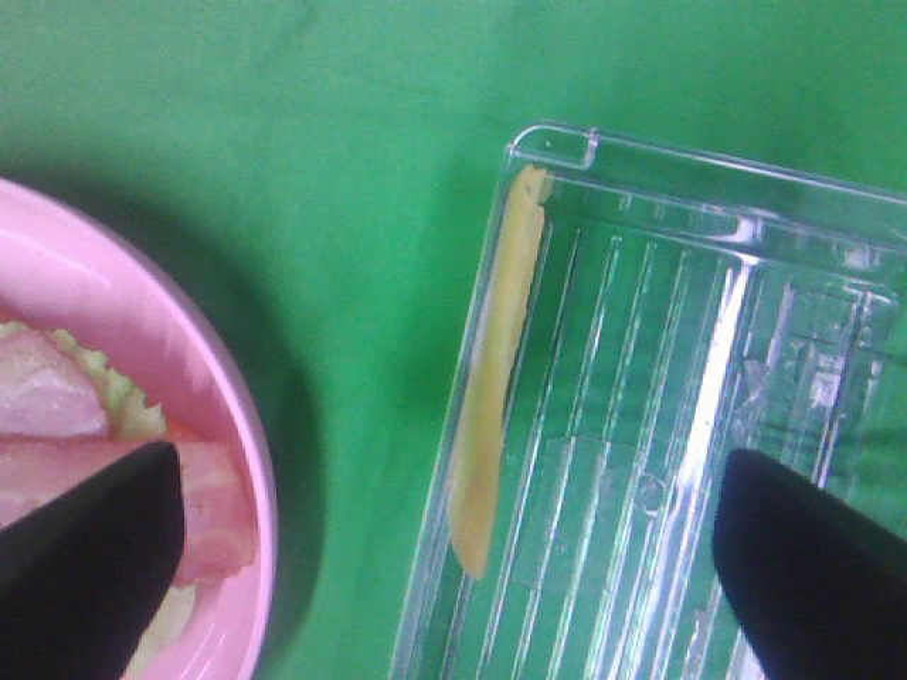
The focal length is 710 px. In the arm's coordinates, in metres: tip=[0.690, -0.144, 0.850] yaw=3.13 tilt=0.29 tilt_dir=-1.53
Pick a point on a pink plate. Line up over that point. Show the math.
Pink plate: pixel (71, 275)
Spot straight below the gripper: (453, 452)
Gap right in the picture ≈ -0.114 m
Gap up in the picture ≈ 0.035 m
Picture right, in the arm's axes = (cos(yaw), sin(yaw)) = (cos(3.13), sin(3.13)) = (-1.000, 0.012)
Picture up, in the arm's axes = (-sin(yaw), cos(yaw)) = (-0.012, -1.000)
Move = gap right × picture right + gap up × picture up = -0.114 × (-1.000, 0.012) + 0.035 × (-0.012, -1.000) = (0.114, -0.036) m
Target = tip + move = (0.690, -0.144) + (0.114, -0.036) = (0.804, -0.180) m
Length of the move = √(0.114² + (-0.036)²) = 0.120 m
Lined up before moving (within 0.02 m)? 0.120 ≥ 0.02, so no
